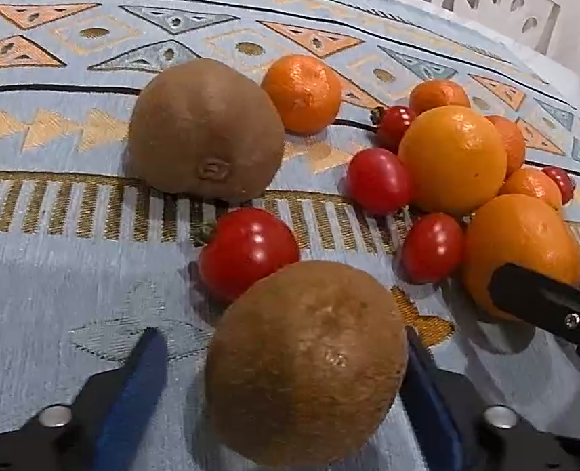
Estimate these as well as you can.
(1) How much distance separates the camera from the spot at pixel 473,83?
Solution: 33.6 centimeters
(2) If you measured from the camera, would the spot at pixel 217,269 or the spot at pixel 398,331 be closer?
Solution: the spot at pixel 398,331
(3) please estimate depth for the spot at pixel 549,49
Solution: 74.1 centimeters
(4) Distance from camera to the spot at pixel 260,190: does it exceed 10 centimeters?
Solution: yes
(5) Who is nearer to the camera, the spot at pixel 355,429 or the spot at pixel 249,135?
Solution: the spot at pixel 355,429
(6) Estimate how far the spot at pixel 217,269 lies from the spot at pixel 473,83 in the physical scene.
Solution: 32.0 centimeters
